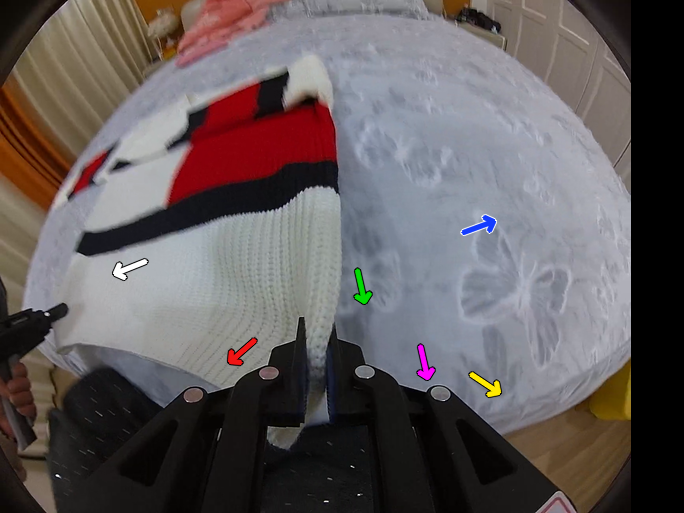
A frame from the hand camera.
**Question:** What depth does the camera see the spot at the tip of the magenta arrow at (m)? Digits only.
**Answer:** 0.153

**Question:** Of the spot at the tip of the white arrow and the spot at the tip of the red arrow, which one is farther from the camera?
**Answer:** spot at the tip of the white arrow

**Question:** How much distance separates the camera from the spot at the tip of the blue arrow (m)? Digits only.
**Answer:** 0.196

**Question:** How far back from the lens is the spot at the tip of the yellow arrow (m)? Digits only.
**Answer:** 0.137

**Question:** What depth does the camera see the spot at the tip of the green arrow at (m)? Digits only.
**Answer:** 0.184

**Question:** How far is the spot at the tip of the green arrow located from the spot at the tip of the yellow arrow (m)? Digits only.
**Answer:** 0.142

